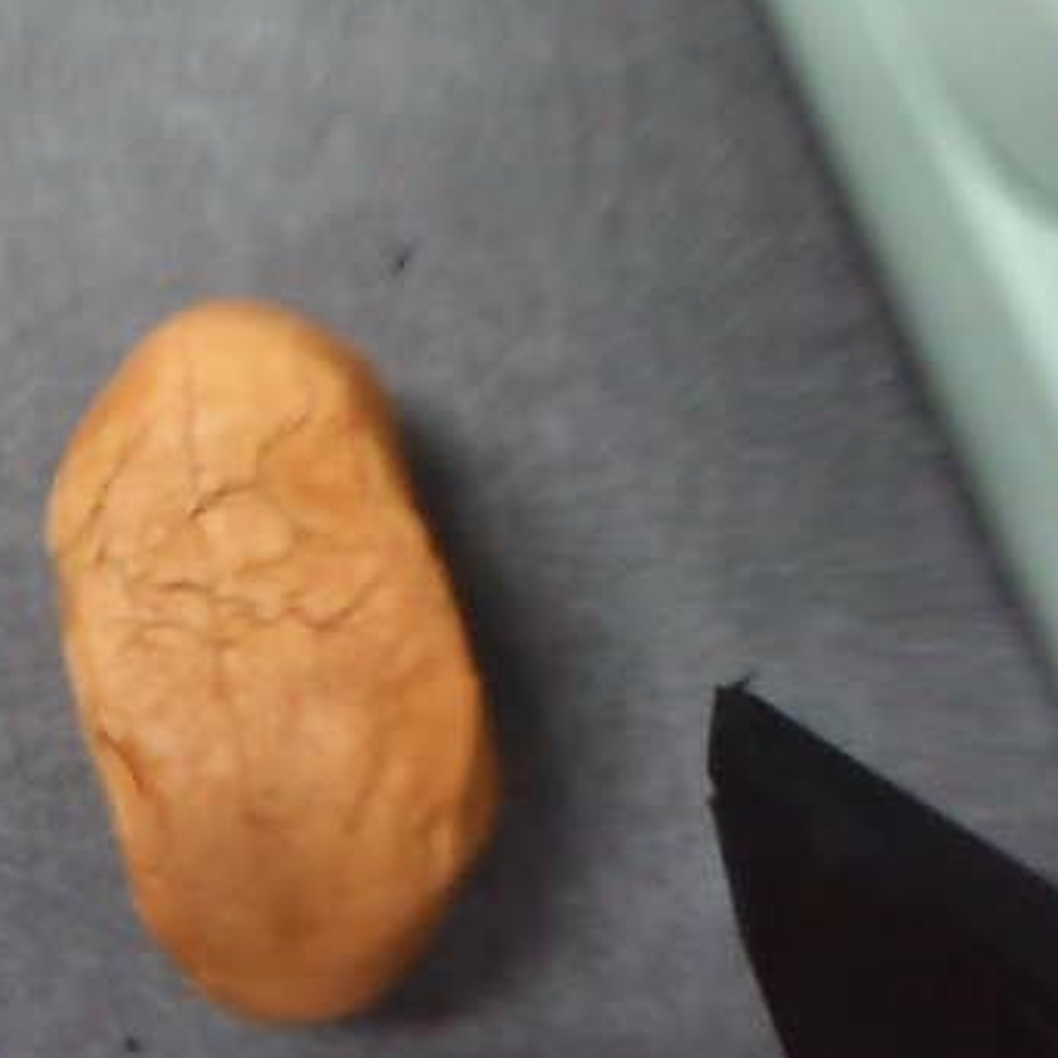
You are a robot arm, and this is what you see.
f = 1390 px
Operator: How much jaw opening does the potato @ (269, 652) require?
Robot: It's about 0.047 m across.
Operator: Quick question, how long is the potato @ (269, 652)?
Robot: I'd put the potato @ (269, 652) at 0.088 m.
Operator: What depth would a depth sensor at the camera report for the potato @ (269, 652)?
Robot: Estimated at 0.164 m.
